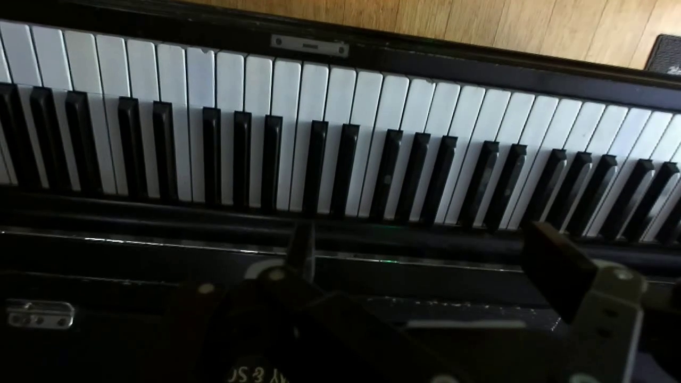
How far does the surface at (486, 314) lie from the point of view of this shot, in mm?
377 millimeters
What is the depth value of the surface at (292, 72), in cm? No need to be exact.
33 centimeters
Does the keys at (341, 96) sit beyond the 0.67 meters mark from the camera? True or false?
false
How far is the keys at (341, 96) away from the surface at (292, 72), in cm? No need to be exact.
5 centimeters
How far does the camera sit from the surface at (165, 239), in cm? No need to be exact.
35 centimeters
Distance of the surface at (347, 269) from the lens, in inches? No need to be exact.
14 inches
